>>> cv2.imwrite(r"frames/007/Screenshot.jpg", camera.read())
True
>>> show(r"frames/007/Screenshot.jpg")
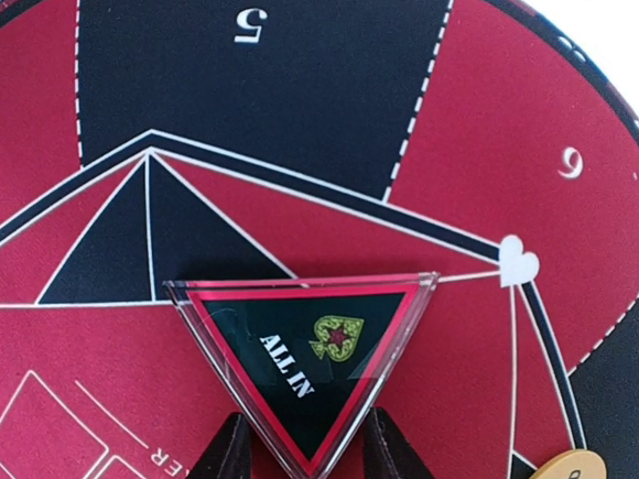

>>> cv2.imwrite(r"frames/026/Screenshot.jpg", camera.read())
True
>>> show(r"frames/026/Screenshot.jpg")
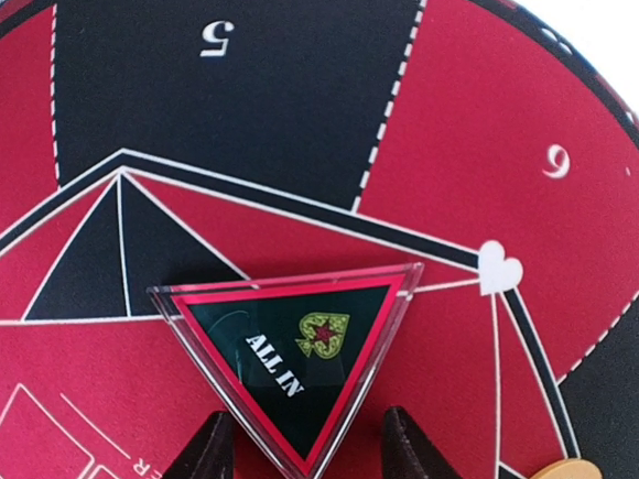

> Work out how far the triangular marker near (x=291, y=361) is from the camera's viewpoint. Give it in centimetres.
9.3
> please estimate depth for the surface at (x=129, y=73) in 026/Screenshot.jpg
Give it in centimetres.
10.1
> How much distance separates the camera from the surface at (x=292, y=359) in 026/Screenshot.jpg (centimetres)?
9.3
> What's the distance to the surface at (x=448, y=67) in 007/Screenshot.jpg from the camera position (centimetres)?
10.9
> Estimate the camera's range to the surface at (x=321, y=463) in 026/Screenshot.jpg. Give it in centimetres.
9.1
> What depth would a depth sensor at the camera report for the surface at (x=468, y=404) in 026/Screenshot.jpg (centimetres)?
9.9
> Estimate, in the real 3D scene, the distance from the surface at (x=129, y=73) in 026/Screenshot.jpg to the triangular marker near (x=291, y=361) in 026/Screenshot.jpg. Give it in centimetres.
9.8
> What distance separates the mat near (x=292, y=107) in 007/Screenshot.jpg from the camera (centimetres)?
10.3
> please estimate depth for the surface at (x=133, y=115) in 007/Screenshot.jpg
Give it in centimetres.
9.9
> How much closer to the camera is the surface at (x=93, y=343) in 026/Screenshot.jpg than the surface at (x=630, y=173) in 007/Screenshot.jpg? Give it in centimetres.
2.1
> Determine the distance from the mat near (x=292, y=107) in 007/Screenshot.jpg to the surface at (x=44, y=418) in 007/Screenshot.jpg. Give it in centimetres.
12.3
